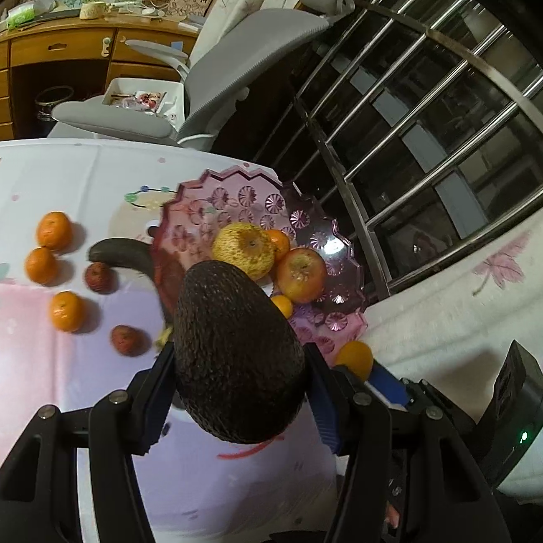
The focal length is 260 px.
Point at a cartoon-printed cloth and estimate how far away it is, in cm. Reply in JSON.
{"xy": [228, 489], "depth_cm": 21.6}
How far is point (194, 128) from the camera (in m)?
0.47
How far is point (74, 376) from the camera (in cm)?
20.6
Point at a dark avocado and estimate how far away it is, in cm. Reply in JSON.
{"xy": [239, 353], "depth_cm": 8.1}
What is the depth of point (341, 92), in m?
0.44
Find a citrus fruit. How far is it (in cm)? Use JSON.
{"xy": [40, 262], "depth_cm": 20.1}
